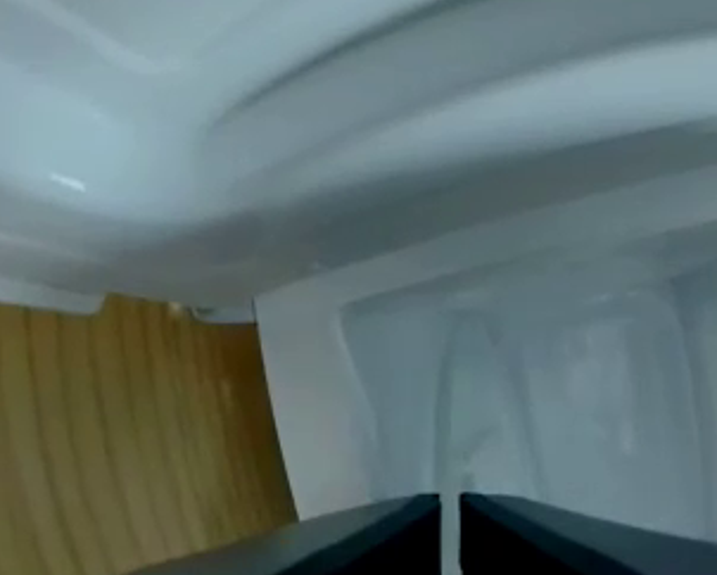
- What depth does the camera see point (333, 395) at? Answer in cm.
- 9.5 cm
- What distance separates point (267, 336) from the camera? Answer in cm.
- 10.0 cm
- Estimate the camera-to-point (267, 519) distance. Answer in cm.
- 10.3 cm
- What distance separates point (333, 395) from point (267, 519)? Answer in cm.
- 5.2 cm
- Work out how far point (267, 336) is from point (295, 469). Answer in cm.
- 3.9 cm
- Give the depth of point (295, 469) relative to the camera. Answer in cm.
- 9.6 cm
